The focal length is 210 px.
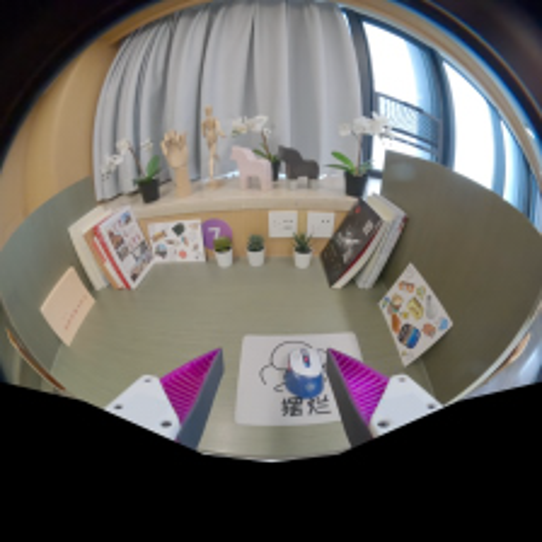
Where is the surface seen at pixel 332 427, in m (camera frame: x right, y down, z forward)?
(0.108, 0.278, 0.285)

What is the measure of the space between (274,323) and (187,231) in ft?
1.38

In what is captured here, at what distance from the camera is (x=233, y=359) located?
0.41 metres

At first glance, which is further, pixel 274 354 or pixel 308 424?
pixel 274 354

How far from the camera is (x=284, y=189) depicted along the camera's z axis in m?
0.68

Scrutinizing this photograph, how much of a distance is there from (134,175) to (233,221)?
1.909 feet

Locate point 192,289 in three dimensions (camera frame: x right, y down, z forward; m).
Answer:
(-0.234, 0.056, 0.596)

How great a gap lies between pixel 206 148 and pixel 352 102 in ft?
2.34

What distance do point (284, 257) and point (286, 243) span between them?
56 mm

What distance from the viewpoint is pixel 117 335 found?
436 millimetres

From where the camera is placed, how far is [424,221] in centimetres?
37.7

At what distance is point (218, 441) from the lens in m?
0.26

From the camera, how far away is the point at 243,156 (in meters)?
0.62

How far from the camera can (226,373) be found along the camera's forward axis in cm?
38.3

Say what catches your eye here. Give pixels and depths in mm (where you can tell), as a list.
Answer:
- white mouse mat (272,417): 308 mm
- paper sheet (66,306)
- black book (364,238): 517 mm
- picture book (414,310): 393 mm

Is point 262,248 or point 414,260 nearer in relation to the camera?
point 414,260

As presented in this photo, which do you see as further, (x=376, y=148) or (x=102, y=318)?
(x=376, y=148)

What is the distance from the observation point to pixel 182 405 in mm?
80
